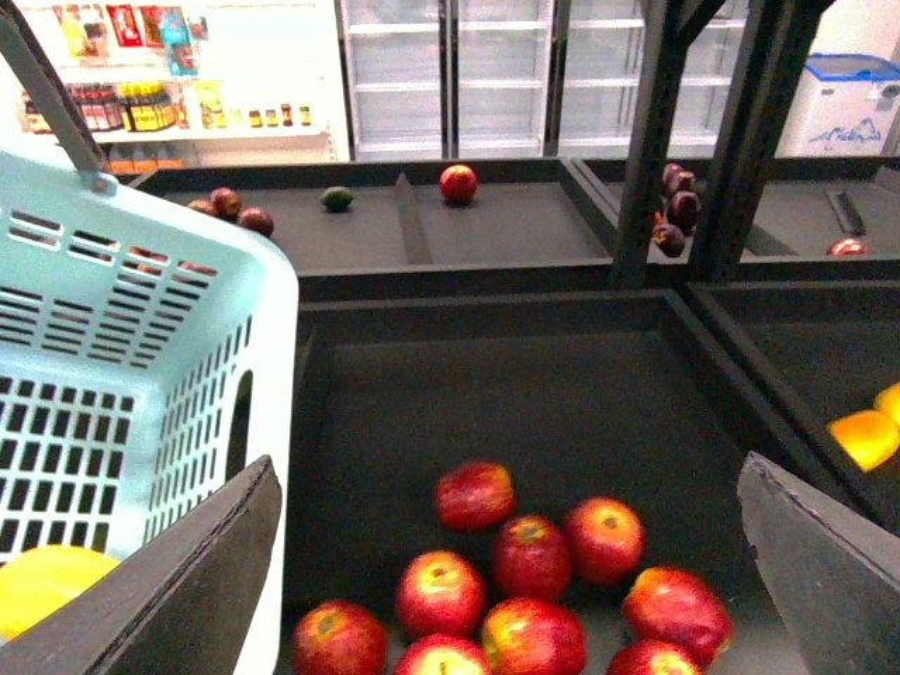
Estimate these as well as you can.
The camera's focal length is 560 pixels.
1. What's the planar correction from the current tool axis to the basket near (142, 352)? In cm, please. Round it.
The gripper should go 25 centimetres left and 15 centimetres down.
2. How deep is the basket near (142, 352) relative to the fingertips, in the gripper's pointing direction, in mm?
The basket near (142, 352): 292 millimetres.
